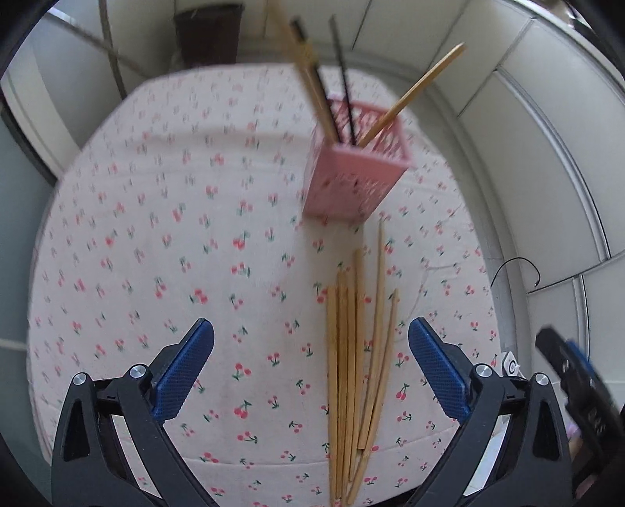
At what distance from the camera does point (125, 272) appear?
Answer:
18.8 centimeters
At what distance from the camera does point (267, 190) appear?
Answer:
24.9 centimeters
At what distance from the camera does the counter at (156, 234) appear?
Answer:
20.8 centimeters
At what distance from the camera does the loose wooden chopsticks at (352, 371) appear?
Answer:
19.8 centimeters
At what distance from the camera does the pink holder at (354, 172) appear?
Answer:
17.5 centimeters
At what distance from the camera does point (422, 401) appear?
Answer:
20.1 centimeters
